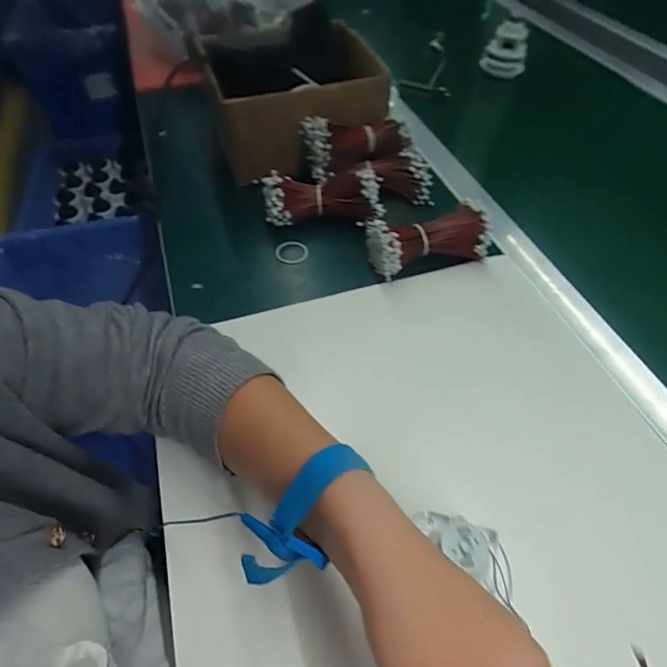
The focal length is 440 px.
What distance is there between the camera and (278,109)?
1.566 feet

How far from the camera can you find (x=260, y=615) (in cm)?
28.7

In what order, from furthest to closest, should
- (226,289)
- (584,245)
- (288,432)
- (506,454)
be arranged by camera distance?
(584,245)
(226,289)
(506,454)
(288,432)

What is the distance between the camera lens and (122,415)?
0.945 feet

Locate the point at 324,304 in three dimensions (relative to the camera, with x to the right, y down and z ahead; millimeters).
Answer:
(-9, -29, 438)

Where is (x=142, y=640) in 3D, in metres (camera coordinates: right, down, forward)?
(-0.150, 0.240, 0.344)

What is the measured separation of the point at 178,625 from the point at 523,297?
400 mm

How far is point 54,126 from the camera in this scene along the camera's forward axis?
55.29 inches

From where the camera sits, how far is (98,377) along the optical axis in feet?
0.866

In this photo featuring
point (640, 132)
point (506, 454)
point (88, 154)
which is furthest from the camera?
point (88, 154)

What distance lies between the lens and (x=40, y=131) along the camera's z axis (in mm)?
1407

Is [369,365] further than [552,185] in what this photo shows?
No

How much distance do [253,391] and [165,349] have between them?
76mm

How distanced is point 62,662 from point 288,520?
11.8cm

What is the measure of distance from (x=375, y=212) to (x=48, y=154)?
56.00 inches

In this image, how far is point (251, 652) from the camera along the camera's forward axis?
0.280 meters

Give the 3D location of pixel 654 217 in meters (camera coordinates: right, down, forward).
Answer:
(0.724, -0.261, 0.993)

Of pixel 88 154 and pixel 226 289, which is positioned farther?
pixel 88 154

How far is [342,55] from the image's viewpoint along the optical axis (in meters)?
0.532

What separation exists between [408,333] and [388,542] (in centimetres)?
29.4

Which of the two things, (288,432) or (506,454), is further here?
(506,454)

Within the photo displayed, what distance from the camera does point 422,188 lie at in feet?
1.709

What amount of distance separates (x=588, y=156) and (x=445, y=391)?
73.7cm
